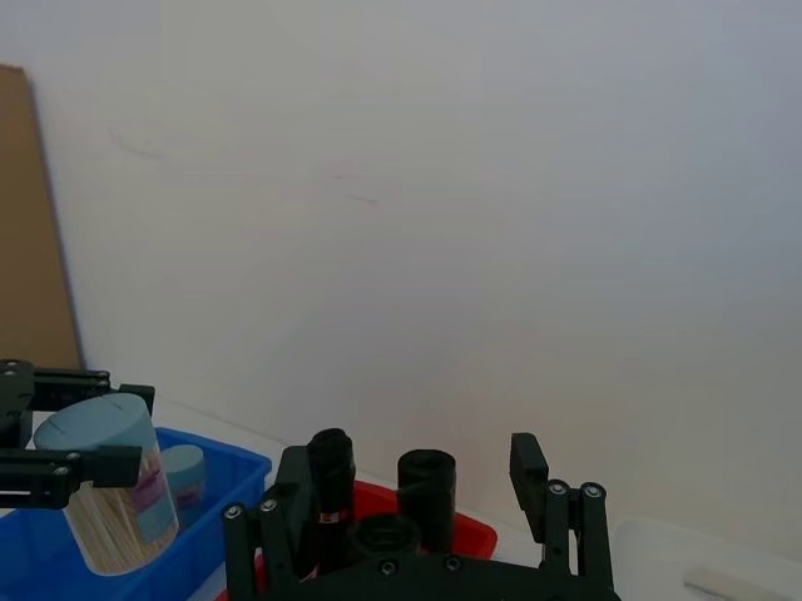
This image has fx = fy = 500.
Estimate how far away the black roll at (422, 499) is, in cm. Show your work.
Real size ≈ 4.5 cm
Endpoints: (397, 499), (453, 501)
Apparent size = √((453 - 397)² + (501 - 499)²) = 56 px
Depth = focal length × real size / apparent size = 500 × 4.5 / 56 = 40.2 cm
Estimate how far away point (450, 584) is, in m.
0.109
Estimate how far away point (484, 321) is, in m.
0.500
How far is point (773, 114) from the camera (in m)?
0.352
